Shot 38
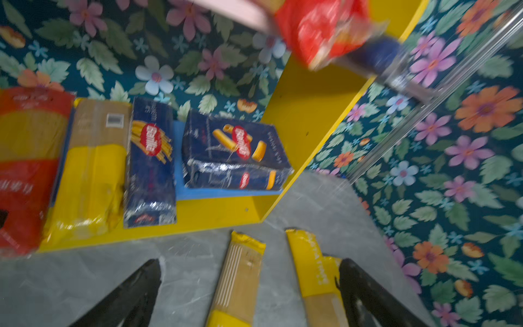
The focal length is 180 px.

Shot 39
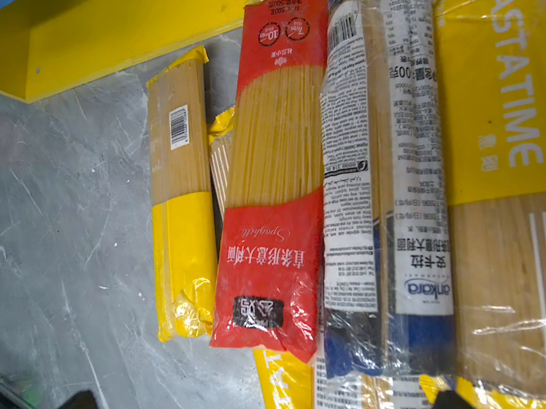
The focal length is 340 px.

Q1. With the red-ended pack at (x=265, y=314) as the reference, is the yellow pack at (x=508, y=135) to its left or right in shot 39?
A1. right

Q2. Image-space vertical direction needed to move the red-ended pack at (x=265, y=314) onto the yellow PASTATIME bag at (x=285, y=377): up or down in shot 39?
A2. down

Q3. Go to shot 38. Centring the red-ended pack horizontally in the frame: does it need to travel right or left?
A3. right

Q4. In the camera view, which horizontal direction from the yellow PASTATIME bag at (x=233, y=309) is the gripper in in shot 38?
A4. right

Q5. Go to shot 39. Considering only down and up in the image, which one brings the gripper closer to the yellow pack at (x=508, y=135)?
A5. up

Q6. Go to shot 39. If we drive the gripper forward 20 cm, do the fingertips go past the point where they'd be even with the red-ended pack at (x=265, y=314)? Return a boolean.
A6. true

